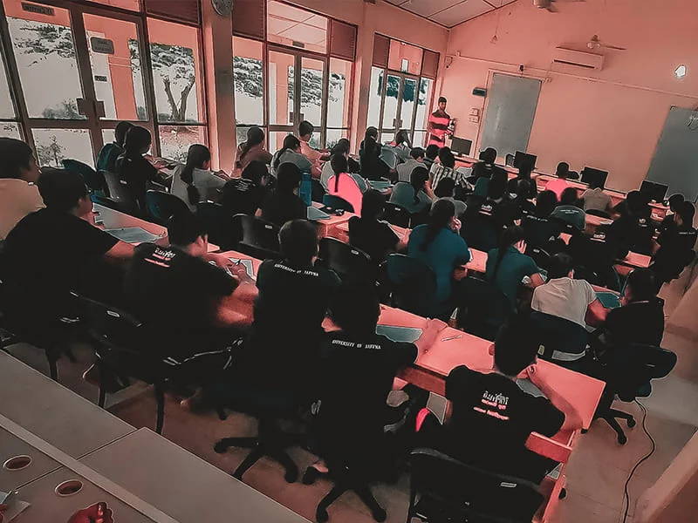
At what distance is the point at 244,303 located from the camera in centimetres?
219

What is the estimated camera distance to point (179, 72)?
5.70 meters

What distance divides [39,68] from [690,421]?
6.55m

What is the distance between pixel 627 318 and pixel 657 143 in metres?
8.24

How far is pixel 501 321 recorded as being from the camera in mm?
2924

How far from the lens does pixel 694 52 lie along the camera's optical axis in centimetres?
809

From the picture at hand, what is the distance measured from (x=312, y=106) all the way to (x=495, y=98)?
4770 mm

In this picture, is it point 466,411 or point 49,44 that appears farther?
point 49,44

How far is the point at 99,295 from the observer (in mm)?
2434

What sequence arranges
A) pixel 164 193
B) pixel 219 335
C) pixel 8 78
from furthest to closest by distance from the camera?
pixel 8 78, pixel 164 193, pixel 219 335

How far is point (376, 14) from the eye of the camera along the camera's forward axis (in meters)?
8.05

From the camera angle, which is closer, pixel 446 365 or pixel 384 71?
pixel 446 365

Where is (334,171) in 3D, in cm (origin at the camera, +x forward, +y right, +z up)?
(466, -16, 98)

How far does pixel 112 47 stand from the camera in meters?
4.96

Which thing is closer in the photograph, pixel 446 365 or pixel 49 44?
pixel 446 365

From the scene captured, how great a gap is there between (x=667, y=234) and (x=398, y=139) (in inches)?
166

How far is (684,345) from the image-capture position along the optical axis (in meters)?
3.87

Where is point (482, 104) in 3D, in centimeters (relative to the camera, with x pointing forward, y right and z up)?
(1034, 320, 378)

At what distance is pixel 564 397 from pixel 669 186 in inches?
356

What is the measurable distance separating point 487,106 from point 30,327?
1025 centimetres

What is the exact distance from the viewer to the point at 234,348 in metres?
2.23

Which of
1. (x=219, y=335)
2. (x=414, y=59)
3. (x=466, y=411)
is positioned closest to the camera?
(x=466, y=411)

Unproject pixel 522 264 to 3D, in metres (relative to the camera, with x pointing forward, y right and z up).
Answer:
(2.88, 1.16, -0.02)
